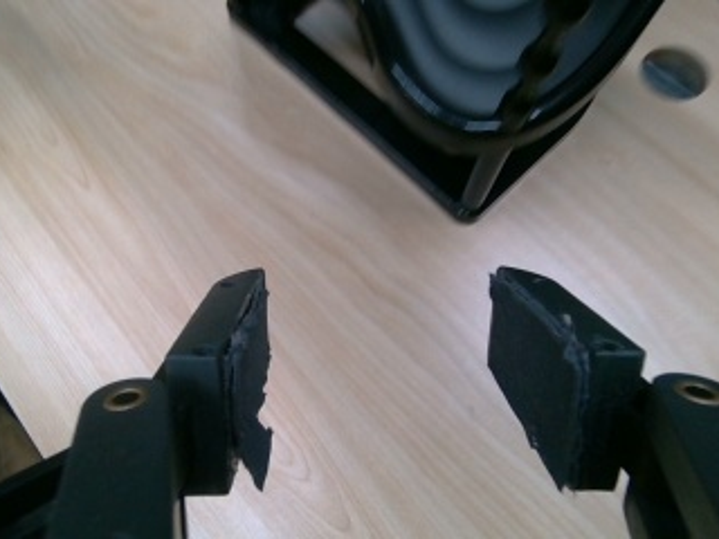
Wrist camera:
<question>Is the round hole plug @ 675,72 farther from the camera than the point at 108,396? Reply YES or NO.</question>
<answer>YES.</answer>
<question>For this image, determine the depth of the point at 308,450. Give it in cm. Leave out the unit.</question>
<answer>29.5</answer>
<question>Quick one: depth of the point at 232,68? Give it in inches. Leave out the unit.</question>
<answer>15.1</answer>
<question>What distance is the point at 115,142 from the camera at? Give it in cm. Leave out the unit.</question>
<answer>36.2</answer>
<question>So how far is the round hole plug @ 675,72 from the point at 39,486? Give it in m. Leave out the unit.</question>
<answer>0.461</answer>
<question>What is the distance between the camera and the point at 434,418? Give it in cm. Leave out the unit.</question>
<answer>30.2</answer>
